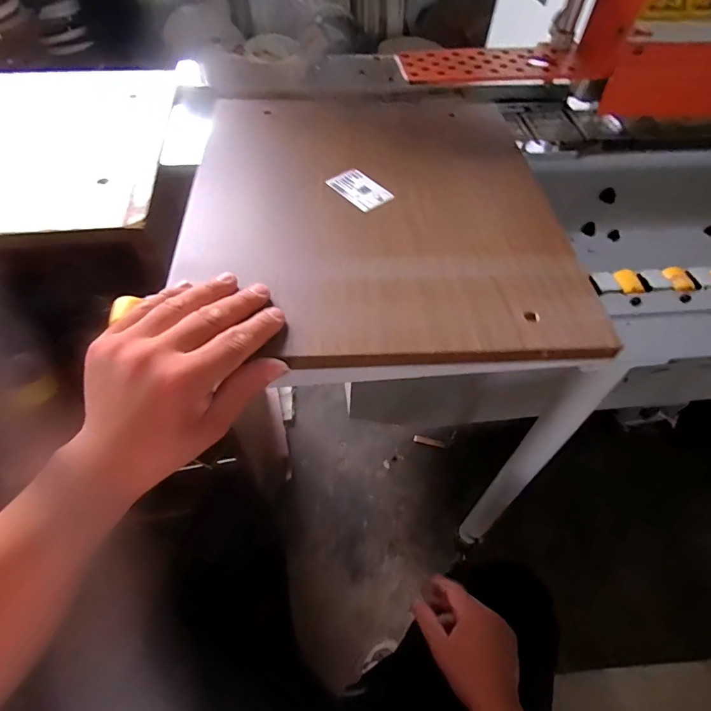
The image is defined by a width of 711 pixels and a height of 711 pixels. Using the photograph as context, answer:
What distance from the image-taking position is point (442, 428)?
1.251 meters

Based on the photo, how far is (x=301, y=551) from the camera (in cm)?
109.5

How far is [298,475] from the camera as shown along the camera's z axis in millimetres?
1180

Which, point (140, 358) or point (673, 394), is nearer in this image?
point (140, 358)

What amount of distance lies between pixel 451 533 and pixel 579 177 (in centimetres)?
88.9

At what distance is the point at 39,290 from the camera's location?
0.857 metres

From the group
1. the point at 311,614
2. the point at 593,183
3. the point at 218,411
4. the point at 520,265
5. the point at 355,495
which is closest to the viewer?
the point at 218,411

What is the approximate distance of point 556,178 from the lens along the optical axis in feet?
1.817

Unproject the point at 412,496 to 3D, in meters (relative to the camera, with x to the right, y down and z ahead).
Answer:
(0.157, 0.388, 1.182)

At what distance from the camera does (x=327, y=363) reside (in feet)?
1.030

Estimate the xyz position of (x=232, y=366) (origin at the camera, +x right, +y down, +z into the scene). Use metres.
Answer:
(-0.082, 0.007, 0.286)

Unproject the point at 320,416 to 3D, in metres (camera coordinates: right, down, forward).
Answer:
(-0.105, 0.183, 1.295)

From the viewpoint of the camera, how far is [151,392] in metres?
0.259

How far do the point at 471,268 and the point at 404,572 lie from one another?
0.933m

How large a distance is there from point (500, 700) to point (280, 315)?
1.512 ft

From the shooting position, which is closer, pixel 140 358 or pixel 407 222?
pixel 140 358

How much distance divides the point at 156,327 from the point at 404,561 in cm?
99.7

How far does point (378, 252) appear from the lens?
0.383 m

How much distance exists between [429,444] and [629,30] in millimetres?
1009

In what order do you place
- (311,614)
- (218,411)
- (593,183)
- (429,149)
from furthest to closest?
(311,614), (593,183), (429,149), (218,411)

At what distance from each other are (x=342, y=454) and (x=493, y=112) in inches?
36.94

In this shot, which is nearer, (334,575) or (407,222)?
(407,222)

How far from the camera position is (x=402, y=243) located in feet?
1.274
